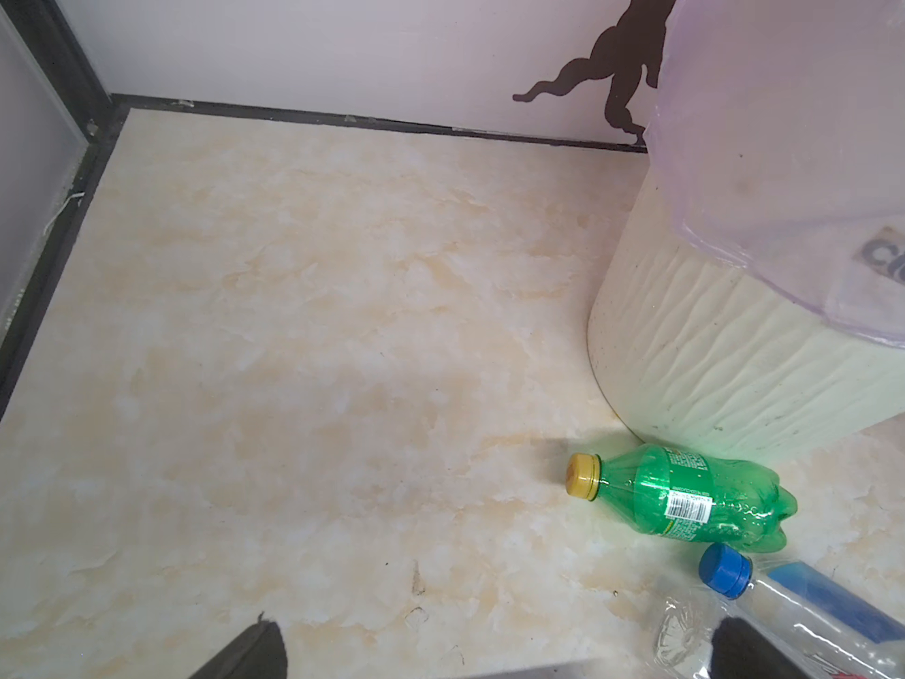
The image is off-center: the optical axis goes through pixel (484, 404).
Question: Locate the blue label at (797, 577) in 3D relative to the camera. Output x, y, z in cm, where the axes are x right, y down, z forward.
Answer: (21.8, 12.7, 32.9)

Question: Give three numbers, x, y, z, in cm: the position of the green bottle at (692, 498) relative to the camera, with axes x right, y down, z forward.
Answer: (13.6, 6.9, 31.0)

